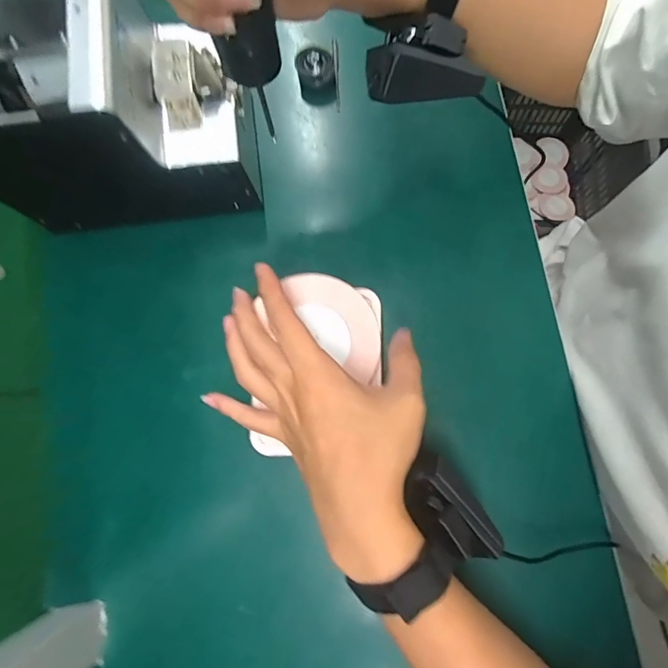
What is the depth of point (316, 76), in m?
0.40
